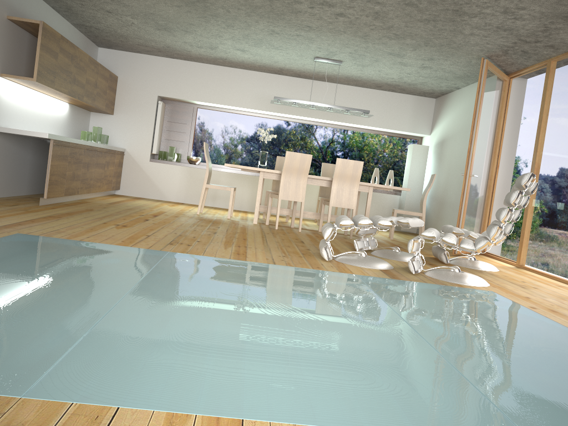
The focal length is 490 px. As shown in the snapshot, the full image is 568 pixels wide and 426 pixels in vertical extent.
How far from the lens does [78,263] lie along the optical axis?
2901 mm

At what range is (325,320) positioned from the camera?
7.91 ft

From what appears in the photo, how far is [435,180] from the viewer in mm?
8319

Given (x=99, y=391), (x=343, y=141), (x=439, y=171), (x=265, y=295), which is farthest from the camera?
(x=343, y=141)

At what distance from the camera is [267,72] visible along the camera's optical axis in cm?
854

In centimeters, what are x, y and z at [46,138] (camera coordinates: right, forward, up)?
(-275, 569, 69)

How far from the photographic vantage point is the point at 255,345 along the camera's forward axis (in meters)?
1.92

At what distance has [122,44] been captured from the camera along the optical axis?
788cm

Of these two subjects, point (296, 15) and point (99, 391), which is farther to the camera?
point (296, 15)

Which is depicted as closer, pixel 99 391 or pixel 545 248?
pixel 99 391

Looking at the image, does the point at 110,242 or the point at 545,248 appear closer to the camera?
the point at 110,242

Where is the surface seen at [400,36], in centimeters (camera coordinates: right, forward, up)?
(133, 563, 185)

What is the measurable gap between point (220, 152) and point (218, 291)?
6.52m

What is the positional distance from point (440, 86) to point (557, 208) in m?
3.26

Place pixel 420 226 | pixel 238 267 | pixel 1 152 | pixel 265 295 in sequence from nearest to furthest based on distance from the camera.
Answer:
1. pixel 265 295
2. pixel 238 267
3. pixel 420 226
4. pixel 1 152

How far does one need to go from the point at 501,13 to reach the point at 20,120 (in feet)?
17.8

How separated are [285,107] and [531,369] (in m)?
7.03

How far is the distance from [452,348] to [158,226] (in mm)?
3503

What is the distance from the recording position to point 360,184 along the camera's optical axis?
6.67m

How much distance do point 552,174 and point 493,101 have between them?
4.48 ft

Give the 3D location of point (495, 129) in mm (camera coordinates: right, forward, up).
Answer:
(2783, 6483, 906)

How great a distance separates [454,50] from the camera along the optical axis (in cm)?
588

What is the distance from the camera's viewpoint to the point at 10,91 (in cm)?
560
